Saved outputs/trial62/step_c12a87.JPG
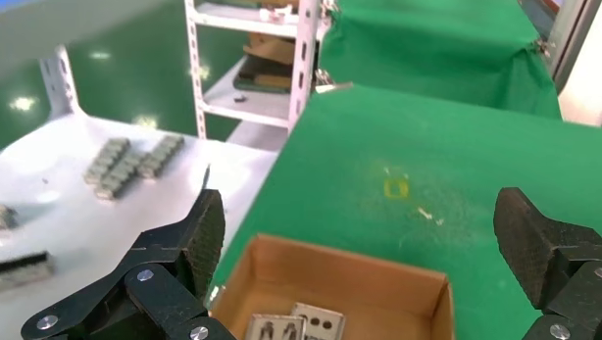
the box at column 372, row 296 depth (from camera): 38.3 cm
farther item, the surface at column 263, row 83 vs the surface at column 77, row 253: The surface at column 263, row 83
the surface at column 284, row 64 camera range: 191.4 cm
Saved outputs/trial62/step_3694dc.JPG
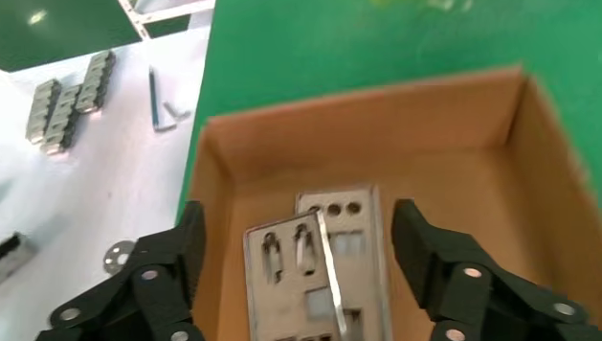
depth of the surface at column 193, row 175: 23.0 cm
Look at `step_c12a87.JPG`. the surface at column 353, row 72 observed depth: 127.8 cm
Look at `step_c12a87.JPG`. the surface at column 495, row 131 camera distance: 66.5 cm
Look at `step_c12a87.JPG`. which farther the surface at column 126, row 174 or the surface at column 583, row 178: The surface at column 126, row 174
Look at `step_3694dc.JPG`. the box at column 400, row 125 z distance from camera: 24.3 cm
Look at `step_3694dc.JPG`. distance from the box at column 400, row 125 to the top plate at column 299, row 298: 11.2 cm
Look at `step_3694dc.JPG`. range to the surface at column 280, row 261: 22.5 cm
